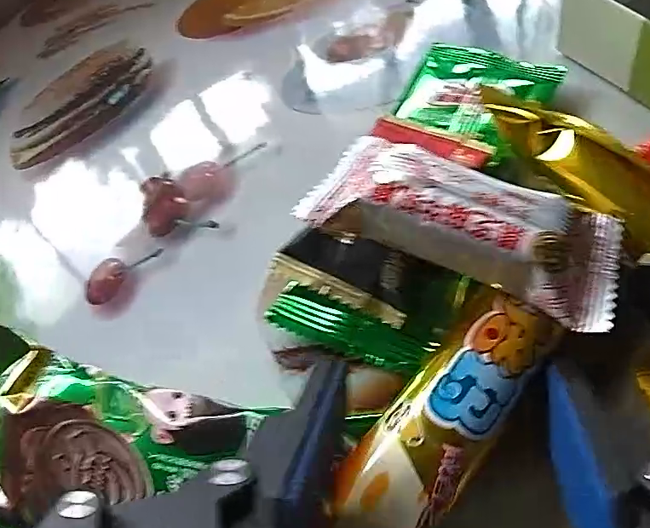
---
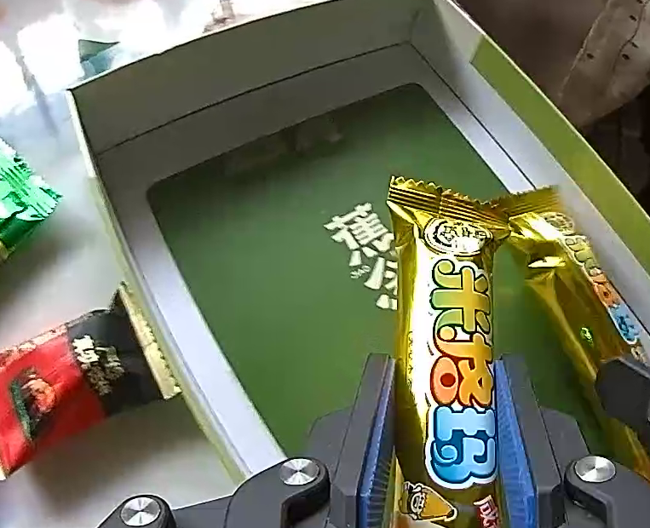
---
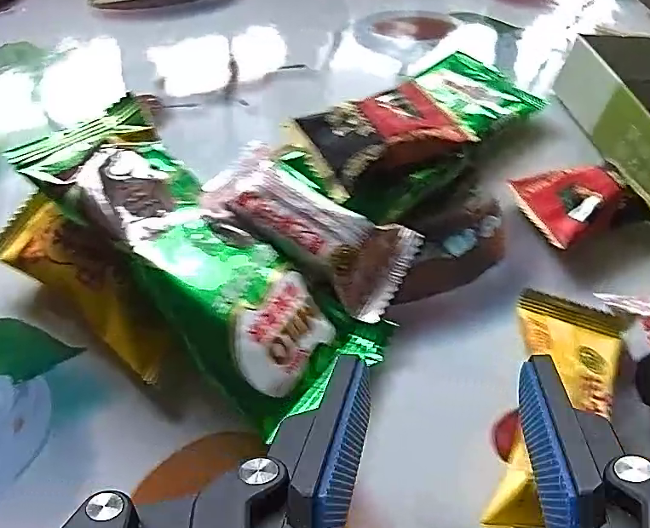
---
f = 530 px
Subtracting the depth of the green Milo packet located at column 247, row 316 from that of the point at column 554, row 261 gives 4.2 centimetres.
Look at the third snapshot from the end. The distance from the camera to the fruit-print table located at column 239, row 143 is 20.0 centimetres.
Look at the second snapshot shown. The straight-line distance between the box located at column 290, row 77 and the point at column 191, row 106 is 4.0 centimetres.
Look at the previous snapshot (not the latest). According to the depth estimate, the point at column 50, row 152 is 18.0 centimetres from the camera.
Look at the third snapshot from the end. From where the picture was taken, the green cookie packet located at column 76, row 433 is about 11.2 centimetres away.
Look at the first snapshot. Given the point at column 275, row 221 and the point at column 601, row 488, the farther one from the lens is the point at column 275, row 221.
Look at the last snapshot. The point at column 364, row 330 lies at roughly 15.9 centimetres from the camera.
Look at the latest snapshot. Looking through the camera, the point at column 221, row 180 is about 18.7 centimetres away.
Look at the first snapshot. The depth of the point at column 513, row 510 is 11.2 centimetres.
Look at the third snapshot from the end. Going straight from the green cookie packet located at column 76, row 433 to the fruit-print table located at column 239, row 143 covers 12.6 centimetres.
